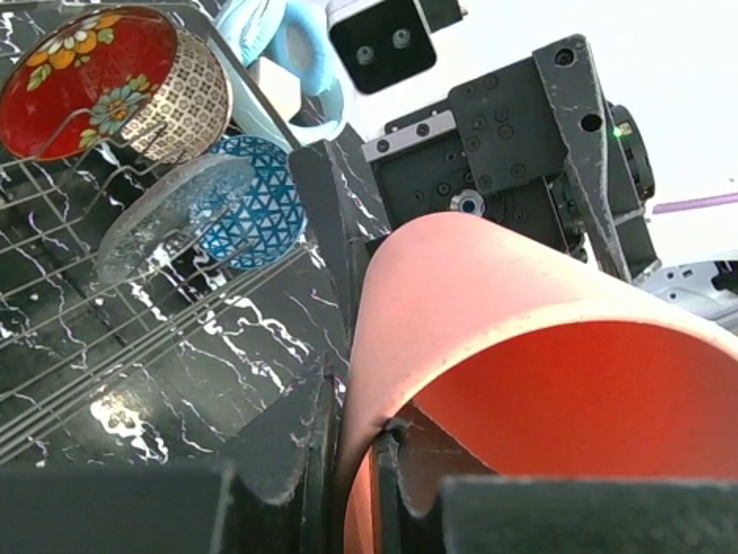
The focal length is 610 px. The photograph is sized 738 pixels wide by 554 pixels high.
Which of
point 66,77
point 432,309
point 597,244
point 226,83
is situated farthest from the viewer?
point 226,83

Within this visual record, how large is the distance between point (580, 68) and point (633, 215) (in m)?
0.062

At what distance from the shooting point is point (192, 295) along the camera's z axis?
21.96 inches

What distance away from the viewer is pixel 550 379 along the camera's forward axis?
0.538ft

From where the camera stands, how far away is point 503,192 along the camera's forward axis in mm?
272

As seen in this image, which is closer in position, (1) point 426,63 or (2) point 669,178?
(1) point 426,63

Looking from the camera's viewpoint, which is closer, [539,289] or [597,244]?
[539,289]

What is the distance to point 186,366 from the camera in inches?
20.40

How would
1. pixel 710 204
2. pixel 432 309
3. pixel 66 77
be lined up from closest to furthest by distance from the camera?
pixel 432 309, pixel 710 204, pixel 66 77

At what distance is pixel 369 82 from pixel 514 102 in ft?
0.226

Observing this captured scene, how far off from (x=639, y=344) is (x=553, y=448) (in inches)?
1.50

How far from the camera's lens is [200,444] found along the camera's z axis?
0.494 metres

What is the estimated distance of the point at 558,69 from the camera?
244 millimetres

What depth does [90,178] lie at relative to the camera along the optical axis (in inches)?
21.21

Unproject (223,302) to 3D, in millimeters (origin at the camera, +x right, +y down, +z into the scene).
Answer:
(-137, 24, 579)

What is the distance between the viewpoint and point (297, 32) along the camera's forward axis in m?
0.764

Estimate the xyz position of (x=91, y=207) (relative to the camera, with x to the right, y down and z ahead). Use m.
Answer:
(-0.239, -0.060, 0.525)

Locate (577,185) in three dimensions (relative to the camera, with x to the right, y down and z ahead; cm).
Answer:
(7.6, -3.3, 22.4)

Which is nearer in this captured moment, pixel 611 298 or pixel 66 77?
pixel 611 298

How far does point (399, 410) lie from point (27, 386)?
406 millimetres

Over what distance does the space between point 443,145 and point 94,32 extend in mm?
298

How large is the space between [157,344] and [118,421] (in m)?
0.076

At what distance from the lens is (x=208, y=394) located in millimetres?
520
